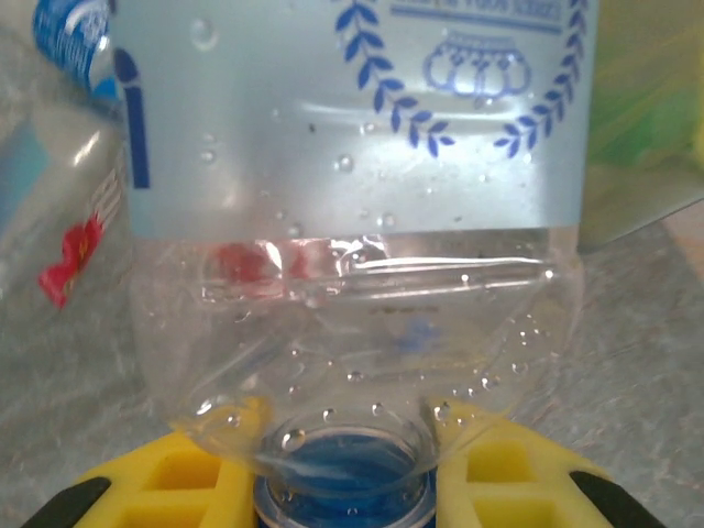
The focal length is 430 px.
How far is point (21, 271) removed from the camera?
0.791 feet

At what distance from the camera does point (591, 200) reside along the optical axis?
35.3 cm

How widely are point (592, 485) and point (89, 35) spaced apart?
327mm

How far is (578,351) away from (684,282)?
0.213 meters

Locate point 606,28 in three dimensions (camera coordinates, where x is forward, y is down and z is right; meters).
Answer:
(0.285, -0.158, 0.173)

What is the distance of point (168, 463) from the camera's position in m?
0.068

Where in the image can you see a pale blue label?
(352, 198)

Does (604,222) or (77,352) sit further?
(604,222)

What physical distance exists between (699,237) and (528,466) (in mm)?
636

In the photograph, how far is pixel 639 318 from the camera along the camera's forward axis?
416 mm

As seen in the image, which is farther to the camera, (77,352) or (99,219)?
(99,219)

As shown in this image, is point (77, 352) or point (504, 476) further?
point (77, 352)

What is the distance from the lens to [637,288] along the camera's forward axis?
0.436 m

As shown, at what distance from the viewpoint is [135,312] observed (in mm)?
249

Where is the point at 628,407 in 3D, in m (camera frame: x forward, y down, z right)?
(0.358, 0.119, 0.236)

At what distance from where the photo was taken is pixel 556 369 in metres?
0.347

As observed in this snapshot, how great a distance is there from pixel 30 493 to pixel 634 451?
401mm

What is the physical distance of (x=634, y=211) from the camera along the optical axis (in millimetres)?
359
